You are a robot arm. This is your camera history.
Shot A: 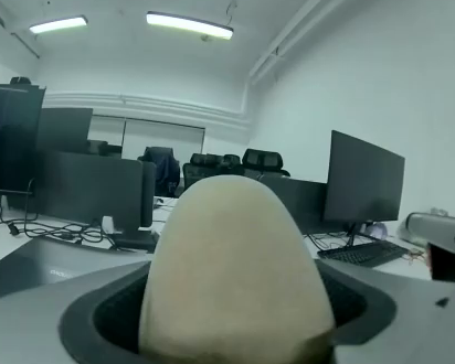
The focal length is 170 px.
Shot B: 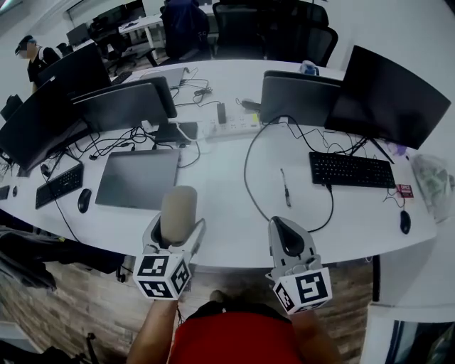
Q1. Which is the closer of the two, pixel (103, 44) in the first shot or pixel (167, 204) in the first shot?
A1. Pixel (167, 204) in the first shot, by the look of it.

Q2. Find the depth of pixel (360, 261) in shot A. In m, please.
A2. Close to 0.44 meters.

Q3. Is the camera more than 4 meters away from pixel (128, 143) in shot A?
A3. nope

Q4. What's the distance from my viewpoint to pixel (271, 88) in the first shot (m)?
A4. It's 2.70 meters away.

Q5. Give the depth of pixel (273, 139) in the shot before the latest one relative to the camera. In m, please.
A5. 2.53 meters, roughly.

